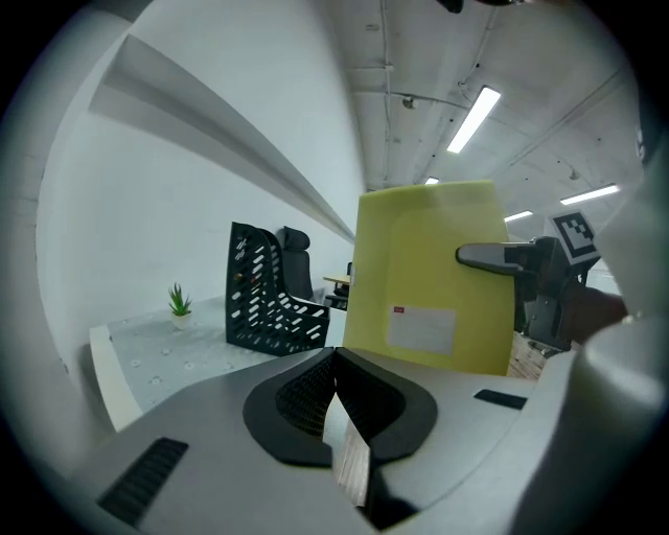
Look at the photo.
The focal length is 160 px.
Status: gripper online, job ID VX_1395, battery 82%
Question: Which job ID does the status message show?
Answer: The job ID shown is VX_1395.

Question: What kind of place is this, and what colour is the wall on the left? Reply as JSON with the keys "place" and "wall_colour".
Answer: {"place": "office", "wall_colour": "white"}

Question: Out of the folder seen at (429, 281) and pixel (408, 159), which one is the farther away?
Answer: Pixel (408, 159)

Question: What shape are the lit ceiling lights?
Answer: Long, thin rectangles

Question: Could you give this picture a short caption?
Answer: Robot grippers at work in an office

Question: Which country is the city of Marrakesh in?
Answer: Marrakesh is in Morocco.

